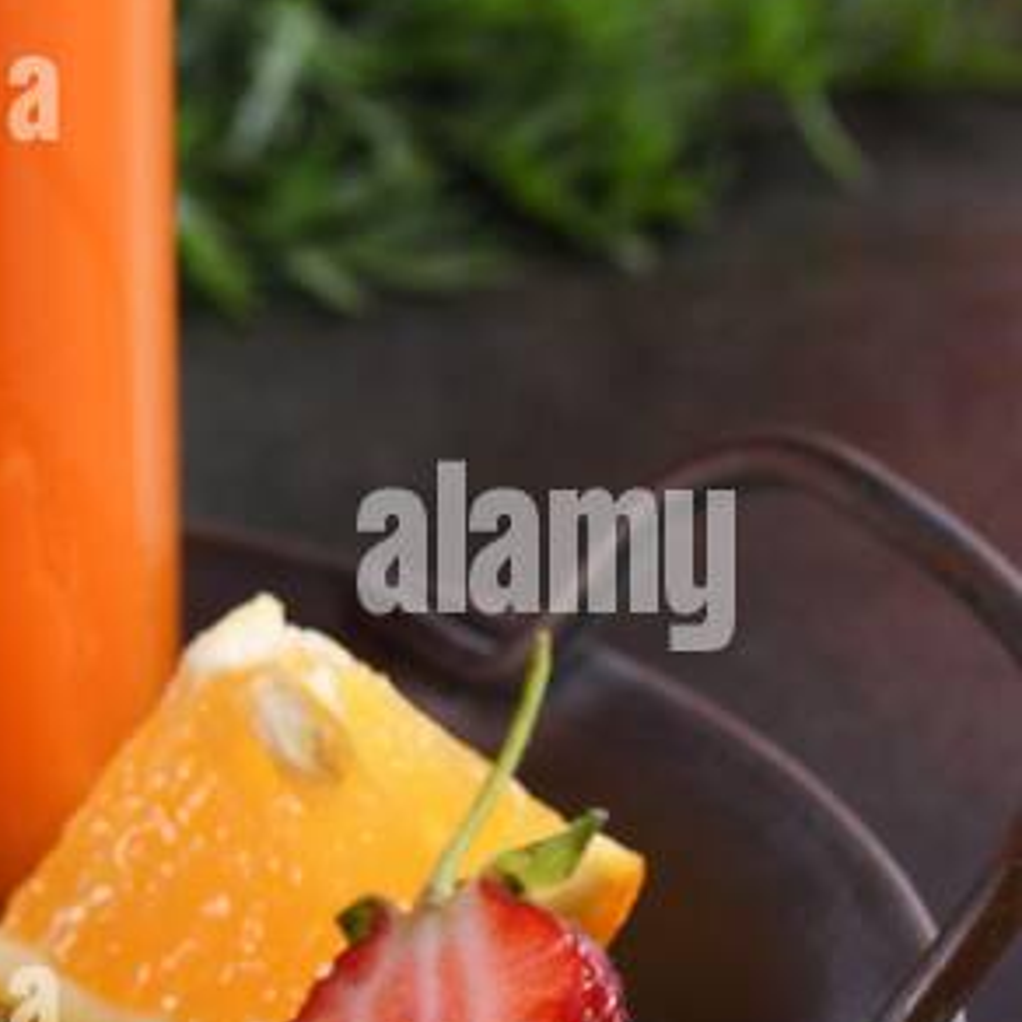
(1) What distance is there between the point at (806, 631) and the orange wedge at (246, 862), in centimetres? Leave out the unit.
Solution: 11.7
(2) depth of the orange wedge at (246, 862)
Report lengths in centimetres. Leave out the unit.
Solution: 69.1
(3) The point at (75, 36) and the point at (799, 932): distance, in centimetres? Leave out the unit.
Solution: 9.3
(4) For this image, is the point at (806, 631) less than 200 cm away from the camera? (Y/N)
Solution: Y
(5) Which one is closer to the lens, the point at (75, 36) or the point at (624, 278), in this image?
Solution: point at (75, 36)
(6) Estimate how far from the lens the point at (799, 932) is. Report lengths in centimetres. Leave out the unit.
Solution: 69.6
